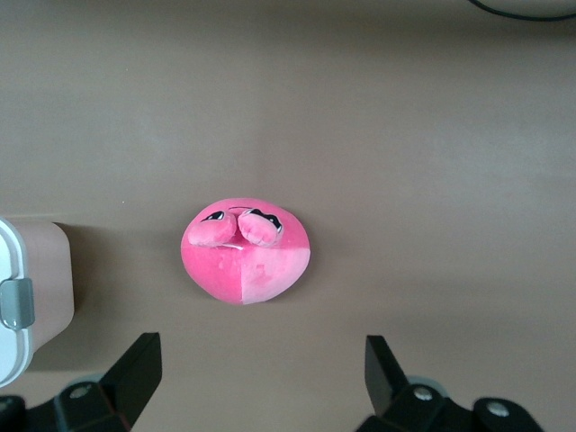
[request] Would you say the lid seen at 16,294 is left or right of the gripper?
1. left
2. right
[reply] 1
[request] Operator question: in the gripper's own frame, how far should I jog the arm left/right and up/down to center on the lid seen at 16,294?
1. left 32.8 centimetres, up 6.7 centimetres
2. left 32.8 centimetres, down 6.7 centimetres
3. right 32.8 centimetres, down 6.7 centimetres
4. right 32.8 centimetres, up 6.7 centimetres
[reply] 2
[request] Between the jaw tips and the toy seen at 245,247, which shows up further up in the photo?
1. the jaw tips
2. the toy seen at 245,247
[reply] 2
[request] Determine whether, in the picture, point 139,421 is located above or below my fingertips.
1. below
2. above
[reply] 1
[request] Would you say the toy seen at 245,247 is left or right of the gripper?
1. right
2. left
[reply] 2
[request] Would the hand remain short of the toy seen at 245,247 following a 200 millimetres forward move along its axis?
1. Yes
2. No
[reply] 1
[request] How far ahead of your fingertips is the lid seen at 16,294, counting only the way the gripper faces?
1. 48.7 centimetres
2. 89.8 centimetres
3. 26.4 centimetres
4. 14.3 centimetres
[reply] 3
